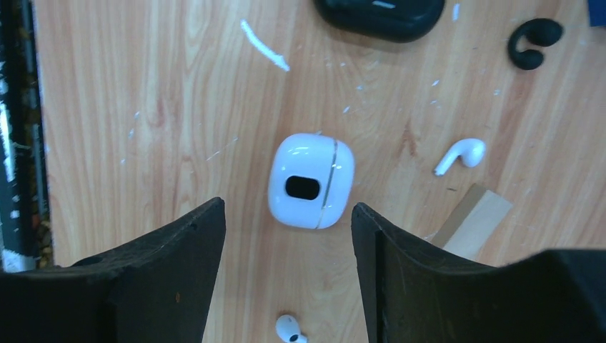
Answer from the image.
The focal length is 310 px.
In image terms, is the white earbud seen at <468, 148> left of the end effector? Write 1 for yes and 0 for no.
0
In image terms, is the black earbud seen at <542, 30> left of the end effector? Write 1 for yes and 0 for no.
0
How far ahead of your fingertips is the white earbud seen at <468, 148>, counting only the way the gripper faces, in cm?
4.6
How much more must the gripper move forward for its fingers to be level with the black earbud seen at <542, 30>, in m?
0.083
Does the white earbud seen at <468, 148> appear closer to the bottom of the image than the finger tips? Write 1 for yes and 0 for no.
0
